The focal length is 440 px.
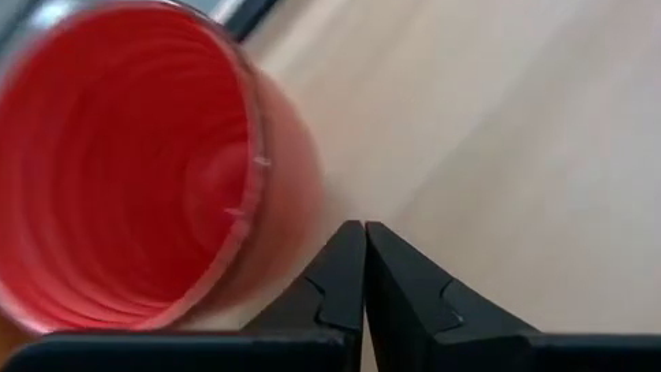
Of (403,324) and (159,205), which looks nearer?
(403,324)

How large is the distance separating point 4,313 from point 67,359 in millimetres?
92

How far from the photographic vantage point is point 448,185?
0.18m

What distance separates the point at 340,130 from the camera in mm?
191

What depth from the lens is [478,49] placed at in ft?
0.60

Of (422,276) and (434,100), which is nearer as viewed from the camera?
(422,276)

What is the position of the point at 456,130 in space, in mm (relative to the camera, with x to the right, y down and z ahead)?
(52, -23, 180)

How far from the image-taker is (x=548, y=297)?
0.543 ft

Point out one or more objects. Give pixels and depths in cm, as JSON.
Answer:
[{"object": "red mug", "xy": [122, 163], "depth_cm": 14.9}]

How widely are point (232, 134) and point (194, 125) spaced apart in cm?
1.5

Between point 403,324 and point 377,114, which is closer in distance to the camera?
point 403,324

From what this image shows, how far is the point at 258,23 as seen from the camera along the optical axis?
1.237ft

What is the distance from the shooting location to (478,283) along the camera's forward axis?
17.2cm

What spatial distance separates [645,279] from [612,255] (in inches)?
0.52

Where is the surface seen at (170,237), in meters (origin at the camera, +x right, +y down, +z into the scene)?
(-0.059, 0.019, 0.163)

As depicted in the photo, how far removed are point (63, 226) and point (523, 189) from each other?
160mm

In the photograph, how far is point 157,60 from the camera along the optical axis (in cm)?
13.3

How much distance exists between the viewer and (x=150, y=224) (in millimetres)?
158
